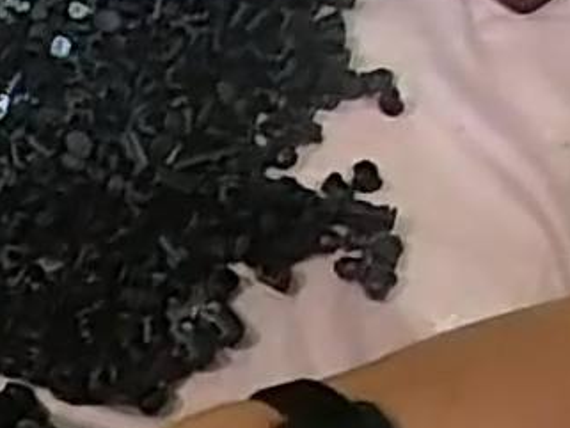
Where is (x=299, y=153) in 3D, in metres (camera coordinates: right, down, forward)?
(0.006, -0.027, 0.508)

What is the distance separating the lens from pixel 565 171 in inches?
19.80

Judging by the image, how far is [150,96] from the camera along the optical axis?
49.5 cm

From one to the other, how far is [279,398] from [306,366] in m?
0.091

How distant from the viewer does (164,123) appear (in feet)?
1.607

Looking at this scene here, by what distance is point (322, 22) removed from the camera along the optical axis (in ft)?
1.789

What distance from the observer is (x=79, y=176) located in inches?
19.01

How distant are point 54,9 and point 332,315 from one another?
195 mm

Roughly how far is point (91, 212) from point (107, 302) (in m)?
0.041

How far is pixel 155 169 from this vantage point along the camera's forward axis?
1.583 feet

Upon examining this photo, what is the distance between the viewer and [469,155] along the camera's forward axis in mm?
507

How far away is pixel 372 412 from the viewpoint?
36.3 cm

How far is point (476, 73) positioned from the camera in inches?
21.20

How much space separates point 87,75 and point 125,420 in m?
0.160

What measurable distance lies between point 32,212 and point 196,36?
11.1 cm

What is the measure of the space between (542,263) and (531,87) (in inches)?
3.61

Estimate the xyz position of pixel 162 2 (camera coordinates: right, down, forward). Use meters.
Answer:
(-0.056, -0.096, 0.515)

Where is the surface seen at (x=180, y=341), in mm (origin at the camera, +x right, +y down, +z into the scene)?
(-42, 51, 452)
